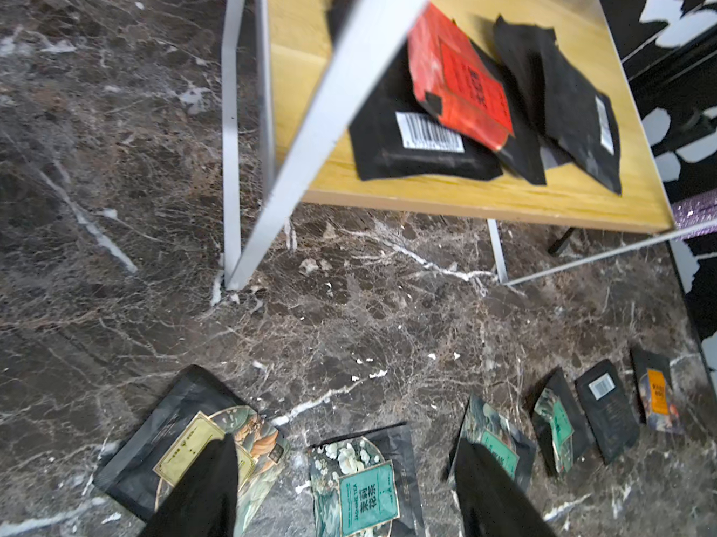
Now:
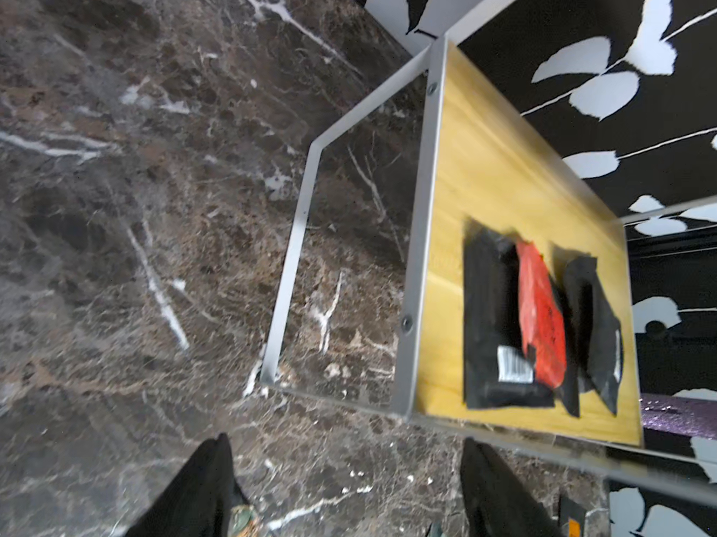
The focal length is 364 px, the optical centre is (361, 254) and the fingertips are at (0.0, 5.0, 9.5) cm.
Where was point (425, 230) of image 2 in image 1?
[259, 1]
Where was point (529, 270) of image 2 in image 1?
[423, 25]
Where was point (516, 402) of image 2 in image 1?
[440, 172]
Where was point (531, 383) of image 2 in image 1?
[462, 153]
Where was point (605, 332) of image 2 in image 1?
[569, 94]
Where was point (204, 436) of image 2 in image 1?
[178, 350]
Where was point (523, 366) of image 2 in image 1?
[441, 134]
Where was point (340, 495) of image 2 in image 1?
[350, 383]
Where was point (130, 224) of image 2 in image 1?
[41, 167]
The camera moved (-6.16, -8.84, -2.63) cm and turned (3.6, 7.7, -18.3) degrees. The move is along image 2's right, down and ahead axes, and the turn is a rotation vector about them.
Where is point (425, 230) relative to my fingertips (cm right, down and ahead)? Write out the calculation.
Match in image 1: (259, 1)
Lens distortion: small
With the camera's turn undone = (259, 1) rotated by (-3.6, -7.7, 18.3) degrees = (292, 0)
Parallax in y = 0 - 230 = -230 px
Pixels from centre = 0 - 254 = -254 px
Depth = (focal length · move down - pixels from centre · move ahead) / parallax = (364 · (-8.84) - (-254) · (-2.63)) / (-230) = (-3217.76 - 668.02) / (-230) = -3885.78 / (-230) = 16.9 cm
Right of the camera = (x - centre x) · depth / focal length = (425 - 361) · 16.9 / 364 = 3.0 cm
Down from the camera = (y - centre y) · depth / focal length = (230 - 254) · 16.9 / 364 = -1.1 cm
Offset = (right, down, depth) - fingertips = (3.0, -1.1, 16.9) - (0.0, 5.0, 9.5) = (3.0, -6.1, 7.4) cm
Is that point where the fingertips would close? no
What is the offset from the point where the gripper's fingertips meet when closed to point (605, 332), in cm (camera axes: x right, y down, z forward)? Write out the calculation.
Match in image 1: (569, 94)
Lens distortion: small, but non-square pixels can throw off triangulation
Depth by eye ≈ 25.9 cm
Right of the camera ≈ 17.4 cm
Down from the camera ≈ 5.3 cm
Offset = (right, down, depth) - fingertips = (17.4, 5.3, 25.9) - (0.0, 5.0, 9.5) = (17.4, 0.3, 16.4) cm
Is that point where the fingertips would close? no
